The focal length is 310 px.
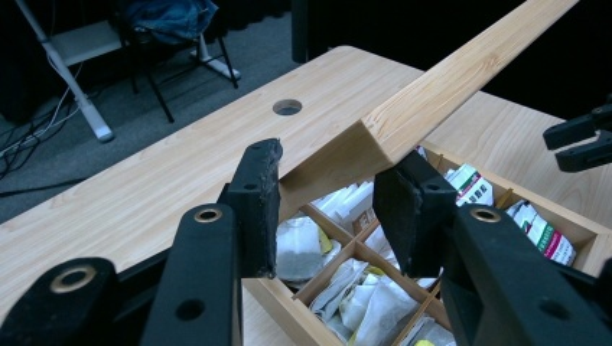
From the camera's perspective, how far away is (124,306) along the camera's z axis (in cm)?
6.4

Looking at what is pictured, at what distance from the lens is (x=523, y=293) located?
52mm

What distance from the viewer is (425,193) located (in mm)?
76

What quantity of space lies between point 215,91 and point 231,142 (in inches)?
58.62

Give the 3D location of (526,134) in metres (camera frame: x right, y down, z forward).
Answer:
(0.320, -0.056, 0.452)

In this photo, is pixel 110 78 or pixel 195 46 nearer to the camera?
pixel 110 78

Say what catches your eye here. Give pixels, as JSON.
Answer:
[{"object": "lid", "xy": [446, 80]}]

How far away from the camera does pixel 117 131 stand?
1.61 meters

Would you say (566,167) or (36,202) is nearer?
(566,167)

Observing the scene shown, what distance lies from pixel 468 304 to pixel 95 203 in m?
0.45

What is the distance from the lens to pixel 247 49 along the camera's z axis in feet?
7.25

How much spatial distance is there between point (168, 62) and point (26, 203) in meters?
1.23

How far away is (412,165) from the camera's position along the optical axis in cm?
8.9

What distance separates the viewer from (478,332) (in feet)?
0.20

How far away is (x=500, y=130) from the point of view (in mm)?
462

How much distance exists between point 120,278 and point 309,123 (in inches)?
17.42

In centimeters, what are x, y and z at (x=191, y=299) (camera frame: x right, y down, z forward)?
(-1.9, 2.1, 5.2)

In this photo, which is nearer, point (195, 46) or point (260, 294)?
point (260, 294)
